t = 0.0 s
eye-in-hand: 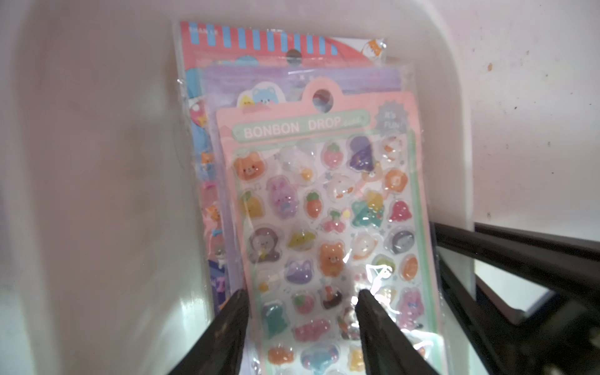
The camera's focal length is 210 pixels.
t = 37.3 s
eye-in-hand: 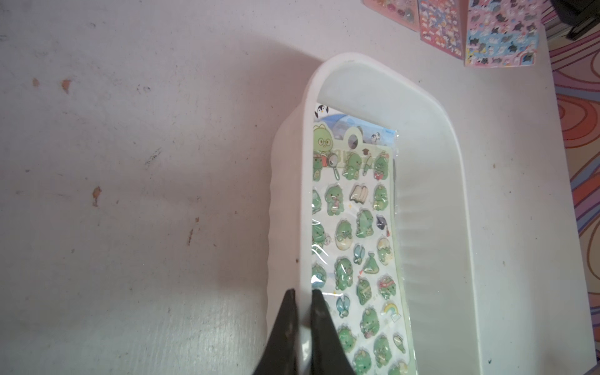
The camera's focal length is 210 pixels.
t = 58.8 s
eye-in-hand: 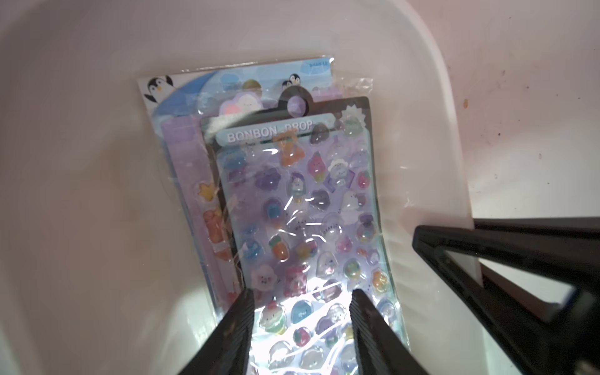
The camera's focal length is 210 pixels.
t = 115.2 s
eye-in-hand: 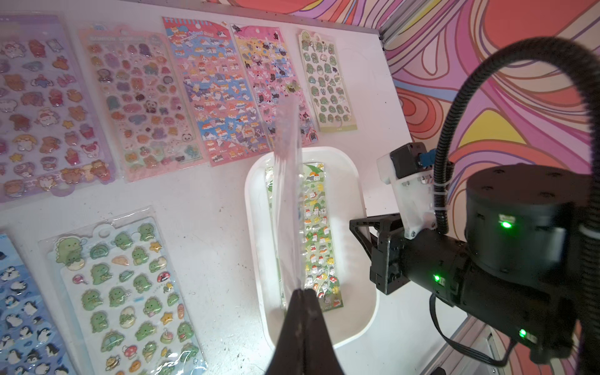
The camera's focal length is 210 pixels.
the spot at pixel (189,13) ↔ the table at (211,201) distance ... 27.8 cm
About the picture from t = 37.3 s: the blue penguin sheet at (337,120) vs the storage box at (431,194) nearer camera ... The blue penguin sheet
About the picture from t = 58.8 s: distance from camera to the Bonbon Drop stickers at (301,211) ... 12.3 cm
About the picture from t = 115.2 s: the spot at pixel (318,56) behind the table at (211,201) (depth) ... 13.7 cm
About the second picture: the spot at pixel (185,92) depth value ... 15.0 cm
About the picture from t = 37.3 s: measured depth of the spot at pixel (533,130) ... 40.3 cm
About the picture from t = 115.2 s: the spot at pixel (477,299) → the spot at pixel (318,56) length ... 43.7 cm
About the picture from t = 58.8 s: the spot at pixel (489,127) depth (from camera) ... 20.3 cm
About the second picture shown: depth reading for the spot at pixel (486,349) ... 26.1 cm
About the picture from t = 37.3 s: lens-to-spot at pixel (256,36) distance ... 17.9 cm
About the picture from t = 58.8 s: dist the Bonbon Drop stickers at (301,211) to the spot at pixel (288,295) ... 4.9 cm
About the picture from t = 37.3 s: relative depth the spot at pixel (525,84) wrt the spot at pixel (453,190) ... 22.9 cm
